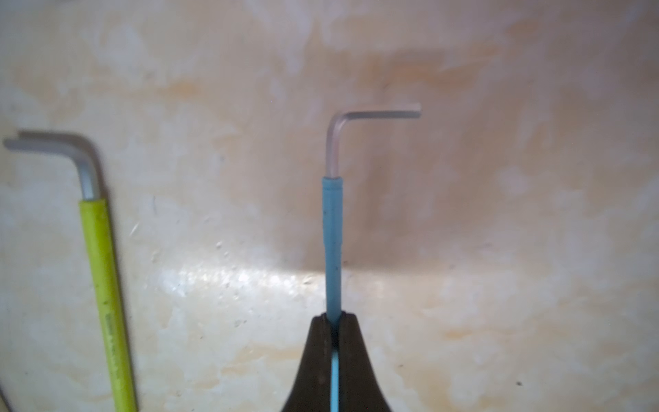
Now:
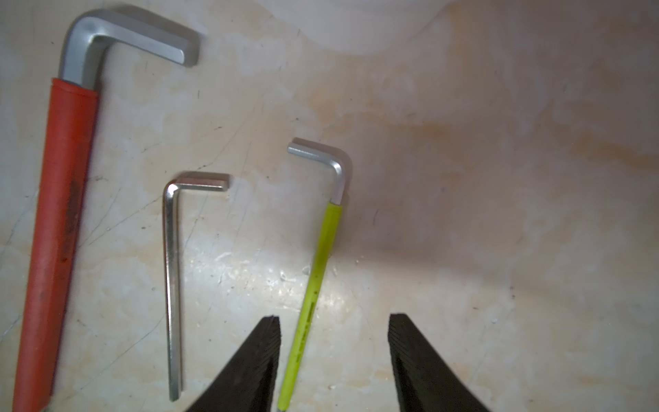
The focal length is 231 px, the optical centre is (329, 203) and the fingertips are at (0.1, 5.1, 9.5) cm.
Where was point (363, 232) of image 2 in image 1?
[147, 225]
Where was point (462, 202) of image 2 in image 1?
[250, 168]
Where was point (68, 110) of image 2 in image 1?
out of view
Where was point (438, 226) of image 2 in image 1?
[231, 201]
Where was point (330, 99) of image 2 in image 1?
[43, 75]
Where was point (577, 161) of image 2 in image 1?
[370, 93]
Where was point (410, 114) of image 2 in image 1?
[148, 74]
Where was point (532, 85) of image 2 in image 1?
[287, 8]
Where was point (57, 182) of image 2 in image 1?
out of view
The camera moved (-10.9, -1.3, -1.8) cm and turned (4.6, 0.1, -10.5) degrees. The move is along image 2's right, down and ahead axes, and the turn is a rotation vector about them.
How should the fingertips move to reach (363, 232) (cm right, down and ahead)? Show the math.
Match in image 1: (147, 225)
Lens distortion: small
Corrected for the turn = (147, 225) rotated by (-4.6, -0.1, 10.5) degrees = (143, 210)
Parallax in x = 143 − 363 = -220 px
Pixels from centre = 143 − 329 = -186 px
Depth = (focal length × move right − pixels from centre × move ahead) ÷ parallax = (231 × (-10.9) − (-186) × (-1.8)) ÷ (-220) = (-2517.9 − 334.8) ÷ (-220) = -2852.7 ÷ (-220) = 13.0 cm
Right of the camera = (x − centre x) × depth ÷ focal length = (363 − 329) × 13.0 ÷ 231 = 1.9 cm
Down from the camera = (y − centre y) × depth ÷ focal length = (232 − 203) × 13.0 ÷ 231 = 1.6 cm
Offset = (right, down, depth) − fingertips = (1.9, 1.6, 13.0) − (0.1, 5.1, 9.5) = (1.8, -3.5, 3.5) cm
Between the fingers? no
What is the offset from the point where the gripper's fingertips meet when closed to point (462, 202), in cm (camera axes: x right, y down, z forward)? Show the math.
Match in image 1: (250, 168)
Lens distortion: small
Corrected for the turn = (250, 168) rotated by (-4.6, -0.1, 10.5) degrees = (256, 173)
Parallax in x = 256 − 462 = -206 px
Pixels from centre = 256 − 329 = -73 px
Depth = (focal length × move right − pixels from centre × move ahead) ÷ parallax = (231 × (-10.9) − (-73) × (-1.8)) ÷ (-206) = (-2517.9 − 131.4) ÷ (-206) = -2649.3 ÷ (-206) = 12.9 cm
Right of the camera = (x − centre x) × depth ÷ focal length = (462 − 329) × 12.9 ÷ 231 = 7.4 cm
Down from the camera = (y − centre y) × depth ÷ focal length = (202 − 203) × 12.9 ÷ 231 = -0.1 cm
Offset = (right, down, depth) − fingertips = (7.4, -0.1, 12.9) − (0.1, 5.1, 9.5) = (7.3, -5.2, 3.4) cm
Between the fingers? no
